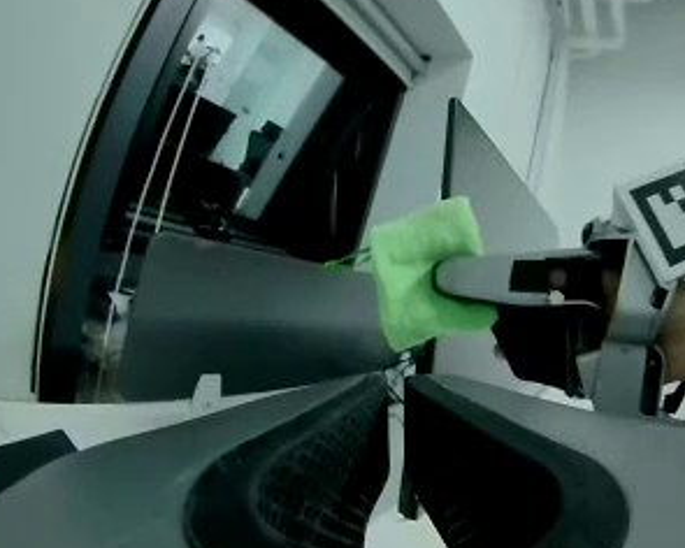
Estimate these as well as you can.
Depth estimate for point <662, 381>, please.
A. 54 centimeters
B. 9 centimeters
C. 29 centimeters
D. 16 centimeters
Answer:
D
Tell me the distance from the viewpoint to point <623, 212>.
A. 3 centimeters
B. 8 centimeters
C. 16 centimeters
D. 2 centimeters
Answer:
C
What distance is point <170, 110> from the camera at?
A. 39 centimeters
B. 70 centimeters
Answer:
B
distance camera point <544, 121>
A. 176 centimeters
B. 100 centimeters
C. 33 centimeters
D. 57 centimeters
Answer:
A
